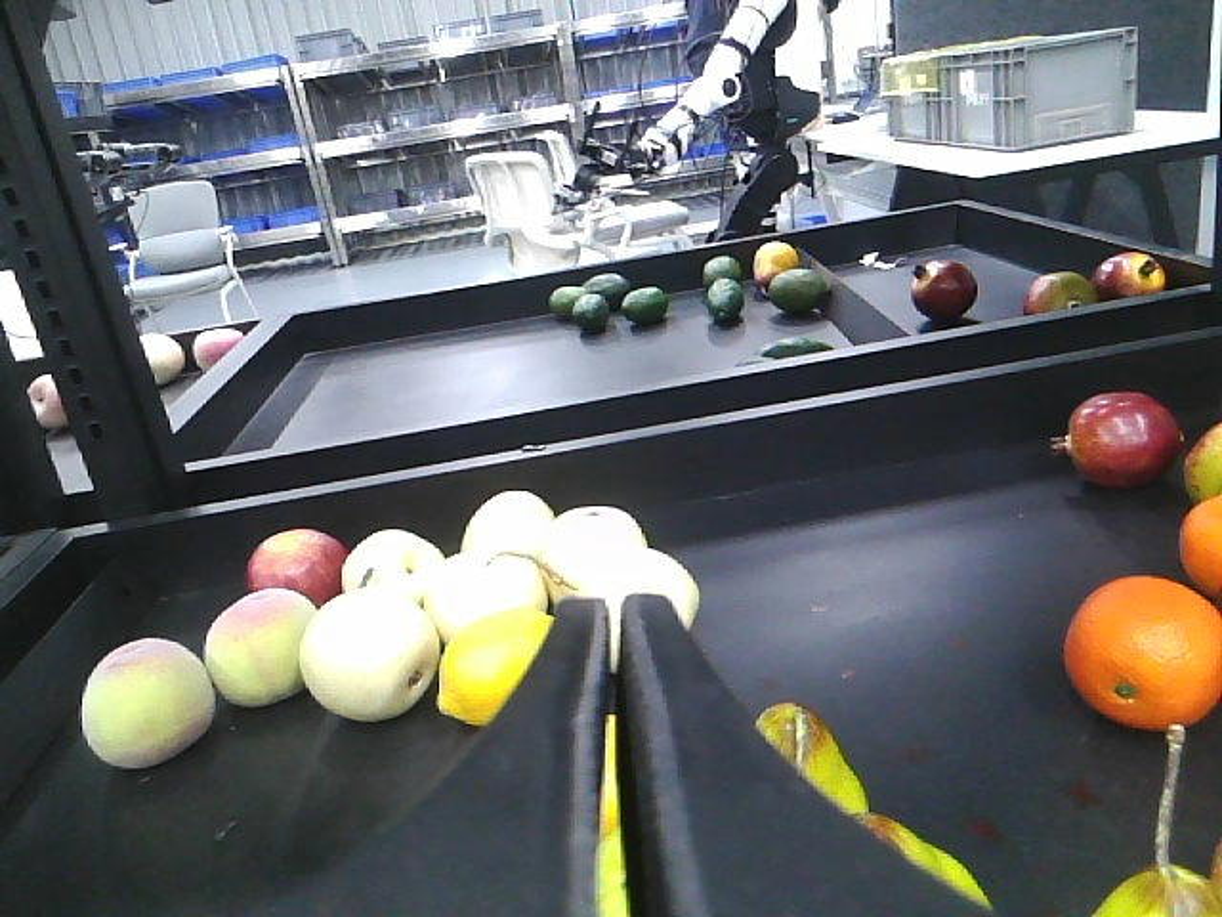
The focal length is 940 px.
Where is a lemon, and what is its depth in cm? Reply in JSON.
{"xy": [489, 654], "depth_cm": 57.6}
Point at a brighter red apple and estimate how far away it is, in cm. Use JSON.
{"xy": [298, 558], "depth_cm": 72.6}
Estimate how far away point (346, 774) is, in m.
0.58
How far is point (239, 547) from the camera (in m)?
0.83
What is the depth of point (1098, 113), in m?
2.12
